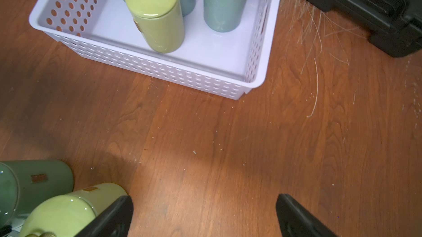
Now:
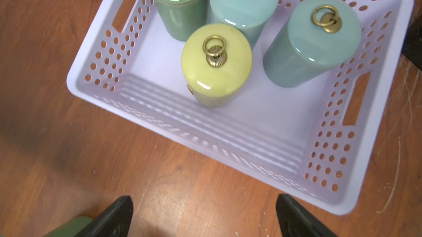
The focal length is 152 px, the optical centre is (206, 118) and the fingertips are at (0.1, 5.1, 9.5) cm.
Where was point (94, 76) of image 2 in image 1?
[56, 22]
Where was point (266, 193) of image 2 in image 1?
[216, 115]
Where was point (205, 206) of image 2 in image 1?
[164, 133]
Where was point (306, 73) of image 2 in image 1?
[234, 4]
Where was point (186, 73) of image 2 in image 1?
[130, 7]
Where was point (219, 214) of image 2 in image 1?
[178, 138]
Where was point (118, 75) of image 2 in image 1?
[80, 31]
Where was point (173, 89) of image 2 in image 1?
[131, 43]
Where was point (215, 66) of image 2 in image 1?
out of view
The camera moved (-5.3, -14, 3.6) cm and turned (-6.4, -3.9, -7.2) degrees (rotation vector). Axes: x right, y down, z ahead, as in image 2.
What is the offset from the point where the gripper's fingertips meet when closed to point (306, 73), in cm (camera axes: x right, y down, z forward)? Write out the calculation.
Same point in image 1: (234, 4)
Lens distortion: small, but non-square pixels can throw off triangulation
Depth ≈ 18.7 cm
Right of the camera ≈ 12.4 cm
Down from the camera ≈ -5.2 cm
Offset = (right, down, depth) - fingertips = (12.4, -5.2, 18.7) - (0.1, 5.1, 9.5) = (12.3, -10.3, 9.2) cm
If I closed now, would that point be between the fingertips? no
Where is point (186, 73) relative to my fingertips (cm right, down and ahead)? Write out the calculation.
Same point in image 1: (130, 7)
Lens distortion: small
With the camera's turn undone = (130, 7) rotated by (6.4, 3.9, 7.2) degrees = (152, -26)
Shift in y = -26 - 73 = -99 px
Pixels from centre = -26 - 118 = -144 px
Depth = (focal length × move down - pixels from centre × move ahead) / shift = (152 × (-14) - (-144) × 3.6) / (-99) = (-2128 - (-518.4)) / (-99) = -1609.6 / (-99) = 16.3 cm
Right of the camera ≈ -2.1 cm
Down from the camera ≈ -4.5 cm
Offset = (right, down, depth) - fingertips = (-2.1, -4.5, 16.3) - (0.1, 5.1, 9.5) = (-2.2, -9.6, 6.8) cm
If I closed now, would that point be between the fingertips? no
